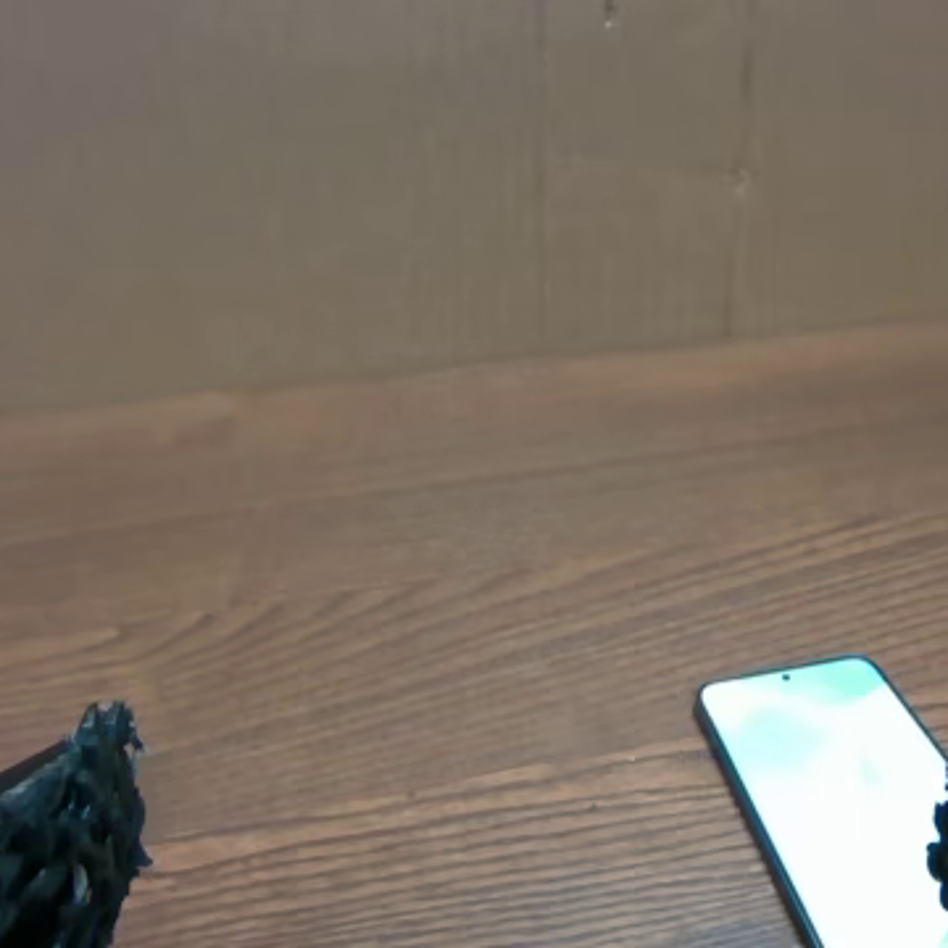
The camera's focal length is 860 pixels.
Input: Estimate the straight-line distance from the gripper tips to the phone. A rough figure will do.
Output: 24 cm
